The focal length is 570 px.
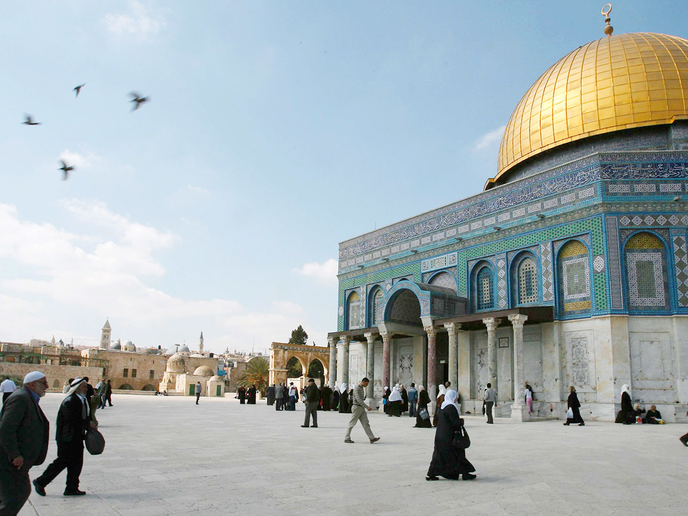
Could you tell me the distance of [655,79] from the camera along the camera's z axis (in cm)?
2197

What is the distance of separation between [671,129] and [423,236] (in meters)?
10.6

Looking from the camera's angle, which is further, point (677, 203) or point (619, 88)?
point (619, 88)

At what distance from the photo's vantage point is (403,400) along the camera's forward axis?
71.0 ft

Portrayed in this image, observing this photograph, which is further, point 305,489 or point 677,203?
point 677,203

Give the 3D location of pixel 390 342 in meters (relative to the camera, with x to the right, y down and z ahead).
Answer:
(2.22, 4.00, 26.94)

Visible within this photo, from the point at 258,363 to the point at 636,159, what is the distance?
52975mm

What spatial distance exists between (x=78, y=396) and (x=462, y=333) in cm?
1867

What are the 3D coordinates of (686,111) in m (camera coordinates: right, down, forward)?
(12.87, -5.52, 21.30)

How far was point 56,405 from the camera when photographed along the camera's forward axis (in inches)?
888

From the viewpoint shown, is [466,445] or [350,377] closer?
[466,445]

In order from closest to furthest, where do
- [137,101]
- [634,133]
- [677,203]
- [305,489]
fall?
[305,489] < [137,101] < [677,203] < [634,133]

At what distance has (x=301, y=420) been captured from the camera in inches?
696

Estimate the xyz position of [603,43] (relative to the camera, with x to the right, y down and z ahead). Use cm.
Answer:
(1113, -919, 2433)

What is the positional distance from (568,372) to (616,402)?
1.92 metres

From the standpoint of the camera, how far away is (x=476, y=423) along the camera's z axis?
55.1 ft

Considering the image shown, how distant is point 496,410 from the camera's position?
19.6 meters

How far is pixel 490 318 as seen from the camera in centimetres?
2010

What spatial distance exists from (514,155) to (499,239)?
531cm

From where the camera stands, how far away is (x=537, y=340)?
20300mm

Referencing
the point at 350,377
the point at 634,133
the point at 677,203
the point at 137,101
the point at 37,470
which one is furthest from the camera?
the point at 350,377

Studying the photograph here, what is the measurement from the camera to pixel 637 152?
62.4 feet

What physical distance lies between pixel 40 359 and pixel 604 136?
5999 centimetres
